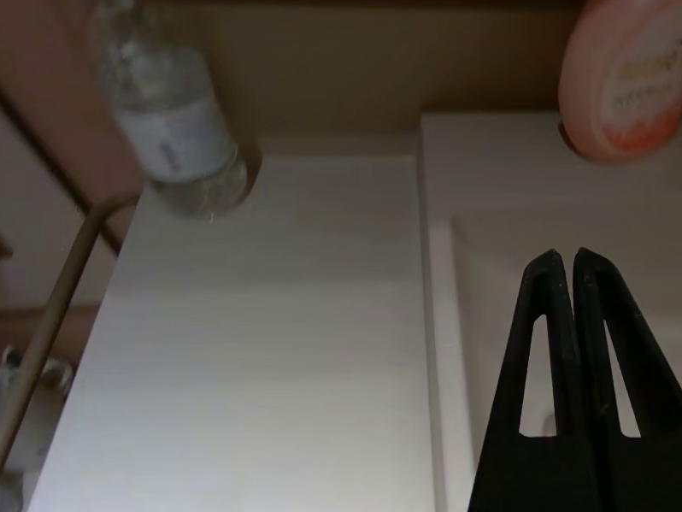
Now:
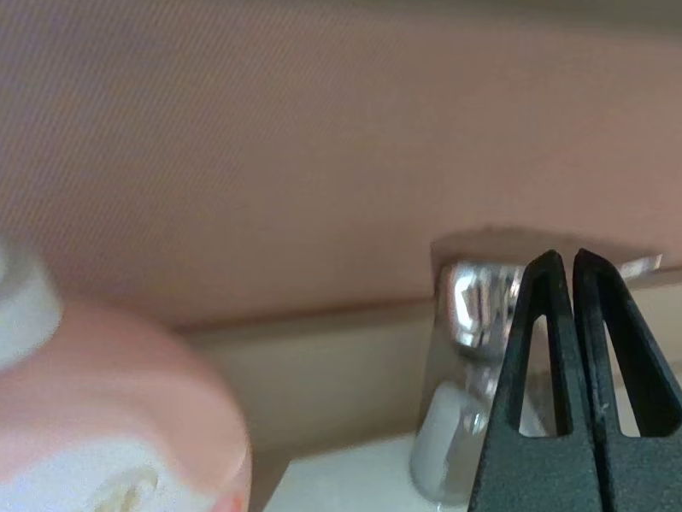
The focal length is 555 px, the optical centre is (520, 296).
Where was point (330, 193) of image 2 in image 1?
out of view
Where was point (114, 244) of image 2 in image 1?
out of view
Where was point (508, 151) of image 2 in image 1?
out of view
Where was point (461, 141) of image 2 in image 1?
out of view
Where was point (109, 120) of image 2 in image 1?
out of view
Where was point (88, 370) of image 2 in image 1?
out of view
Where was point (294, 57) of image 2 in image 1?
out of view
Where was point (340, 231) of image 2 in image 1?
out of view
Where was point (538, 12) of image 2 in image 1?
out of view
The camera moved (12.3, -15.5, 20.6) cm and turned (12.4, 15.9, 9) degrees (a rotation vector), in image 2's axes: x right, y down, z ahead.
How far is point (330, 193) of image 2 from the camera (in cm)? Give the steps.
In image 1: out of view, so can't triangulate
Depth by eye ≈ 22.5 cm
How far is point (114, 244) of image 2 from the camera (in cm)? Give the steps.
In image 1: out of view, so can't triangulate
Depth by eye ≈ 20.5 cm
